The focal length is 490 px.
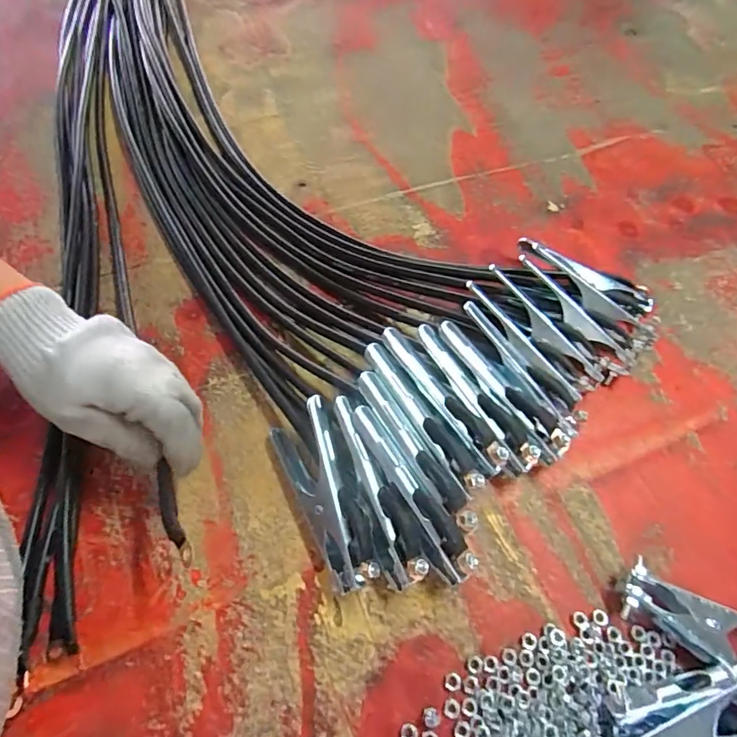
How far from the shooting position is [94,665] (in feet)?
1.077

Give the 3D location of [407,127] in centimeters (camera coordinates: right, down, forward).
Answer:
(4.8, -29.7, 61.0)

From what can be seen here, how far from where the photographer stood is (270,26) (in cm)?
70.0

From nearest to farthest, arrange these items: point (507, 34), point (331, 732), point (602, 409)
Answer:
1. point (331, 732)
2. point (602, 409)
3. point (507, 34)

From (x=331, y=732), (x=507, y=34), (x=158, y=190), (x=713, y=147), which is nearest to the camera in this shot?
(x=331, y=732)

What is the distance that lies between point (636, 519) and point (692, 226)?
0.358 metres

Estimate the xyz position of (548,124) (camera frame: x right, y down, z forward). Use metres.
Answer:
(0.227, -0.308, 0.624)

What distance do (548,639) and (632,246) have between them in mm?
408

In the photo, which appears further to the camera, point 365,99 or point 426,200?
point 365,99

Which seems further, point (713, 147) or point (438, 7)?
point (438, 7)

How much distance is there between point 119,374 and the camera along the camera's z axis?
0.310 metres

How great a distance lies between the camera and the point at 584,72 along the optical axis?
695mm

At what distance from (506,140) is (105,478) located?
0.570 m

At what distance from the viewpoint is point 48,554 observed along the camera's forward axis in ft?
1.122

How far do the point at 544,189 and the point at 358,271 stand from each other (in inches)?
10.00

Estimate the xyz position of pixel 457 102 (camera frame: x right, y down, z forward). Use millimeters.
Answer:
(113, -341, 633)

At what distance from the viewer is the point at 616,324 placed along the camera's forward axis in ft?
1.479

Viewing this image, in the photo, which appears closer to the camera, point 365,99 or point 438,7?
point 365,99

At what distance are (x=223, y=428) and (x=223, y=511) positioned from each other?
0.069 m

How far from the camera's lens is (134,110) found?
0.585 meters

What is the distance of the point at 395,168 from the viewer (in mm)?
575

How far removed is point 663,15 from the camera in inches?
31.26

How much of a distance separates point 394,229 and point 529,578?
1.179 feet
